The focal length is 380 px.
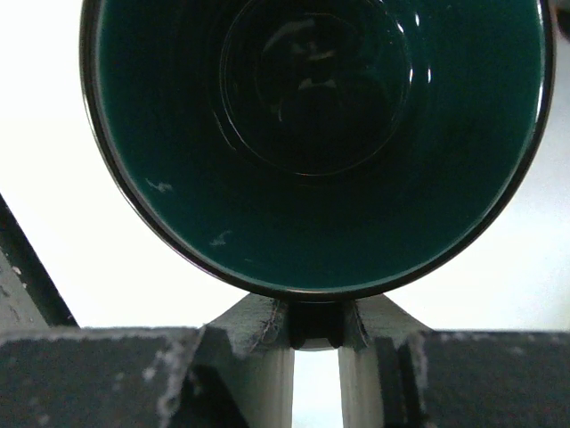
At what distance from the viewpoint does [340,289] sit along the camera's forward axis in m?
0.09

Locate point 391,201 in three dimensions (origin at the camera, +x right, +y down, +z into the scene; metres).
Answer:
(0.036, -0.004, 0.127)

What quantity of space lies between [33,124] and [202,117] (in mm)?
173

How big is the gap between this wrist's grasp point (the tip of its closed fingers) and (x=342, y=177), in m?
0.03

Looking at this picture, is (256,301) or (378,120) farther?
(378,120)

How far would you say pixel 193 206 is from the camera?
0.11m

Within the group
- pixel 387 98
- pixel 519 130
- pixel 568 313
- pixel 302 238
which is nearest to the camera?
pixel 519 130

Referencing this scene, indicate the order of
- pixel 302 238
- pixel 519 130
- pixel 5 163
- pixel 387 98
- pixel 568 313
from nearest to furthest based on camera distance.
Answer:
pixel 519 130
pixel 302 238
pixel 387 98
pixel 5 163
pixel 568 313

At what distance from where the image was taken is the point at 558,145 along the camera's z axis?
0.825 ft

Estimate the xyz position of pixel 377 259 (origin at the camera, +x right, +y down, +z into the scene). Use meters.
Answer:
(0.025, 0.012, 0.101)

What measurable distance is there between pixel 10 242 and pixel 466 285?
1.033 ft

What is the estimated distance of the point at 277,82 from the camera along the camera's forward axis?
0.490 ft

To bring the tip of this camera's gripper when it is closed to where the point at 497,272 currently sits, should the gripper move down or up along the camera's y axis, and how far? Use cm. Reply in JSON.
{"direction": "down", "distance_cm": 2.5}

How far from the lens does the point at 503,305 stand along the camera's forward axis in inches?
10.80

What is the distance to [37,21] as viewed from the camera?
0.24m

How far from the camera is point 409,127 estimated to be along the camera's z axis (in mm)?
143

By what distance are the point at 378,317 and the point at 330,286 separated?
18 millimetres

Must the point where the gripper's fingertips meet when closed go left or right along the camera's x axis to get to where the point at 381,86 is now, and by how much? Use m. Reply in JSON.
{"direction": "right", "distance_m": 0.025}

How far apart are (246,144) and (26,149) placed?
0.18 metres

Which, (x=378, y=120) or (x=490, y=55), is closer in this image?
(x=490, y=55)

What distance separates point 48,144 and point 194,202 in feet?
0.64

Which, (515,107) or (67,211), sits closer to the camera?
(515,107)

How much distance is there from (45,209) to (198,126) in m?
0.18

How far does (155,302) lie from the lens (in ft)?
0.90

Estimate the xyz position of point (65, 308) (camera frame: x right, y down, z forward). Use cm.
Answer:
(-15.0, 6.5, 27.5)

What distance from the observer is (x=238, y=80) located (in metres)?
0.15

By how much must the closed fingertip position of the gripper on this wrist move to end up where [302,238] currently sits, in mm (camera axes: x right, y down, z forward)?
(-7, -10, -30)
